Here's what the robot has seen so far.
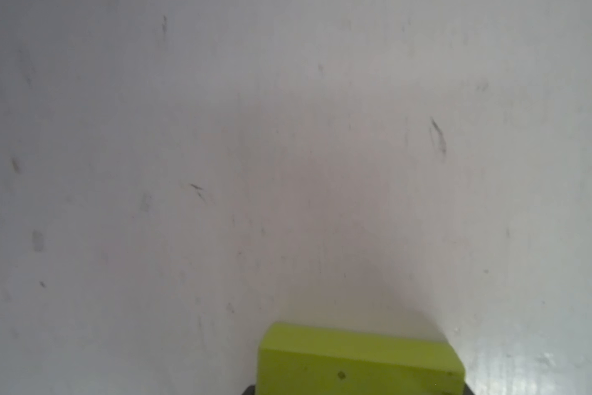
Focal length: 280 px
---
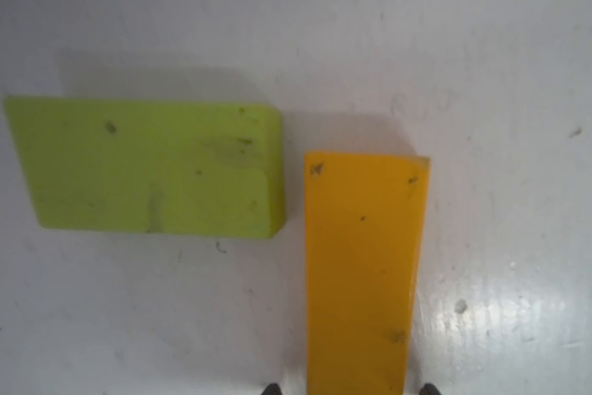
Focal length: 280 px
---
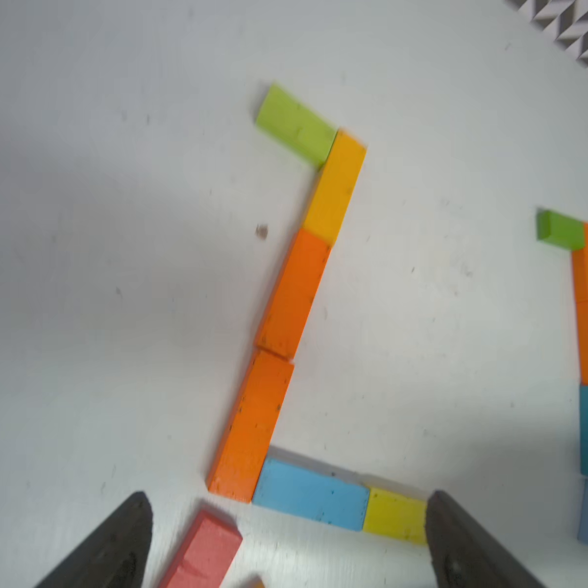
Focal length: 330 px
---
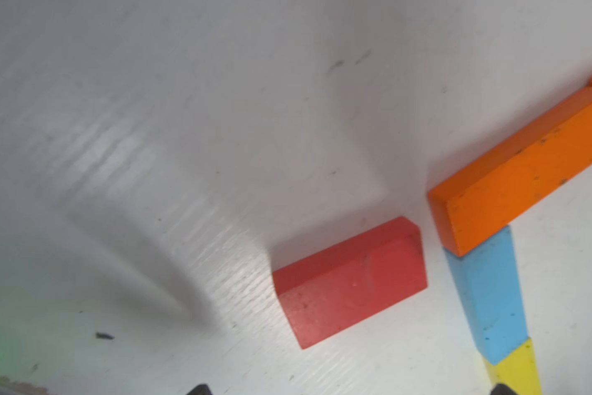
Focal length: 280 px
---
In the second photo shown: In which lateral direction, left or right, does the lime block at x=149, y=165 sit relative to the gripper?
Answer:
left
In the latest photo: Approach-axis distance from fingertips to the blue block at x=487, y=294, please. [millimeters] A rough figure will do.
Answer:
roughly 52mm
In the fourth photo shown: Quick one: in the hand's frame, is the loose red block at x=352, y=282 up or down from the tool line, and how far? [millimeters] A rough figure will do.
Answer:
22mm up
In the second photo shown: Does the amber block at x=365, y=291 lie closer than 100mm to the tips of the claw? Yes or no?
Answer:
yes
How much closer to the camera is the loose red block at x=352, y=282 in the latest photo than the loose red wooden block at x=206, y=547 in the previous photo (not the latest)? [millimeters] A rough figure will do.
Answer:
89mm
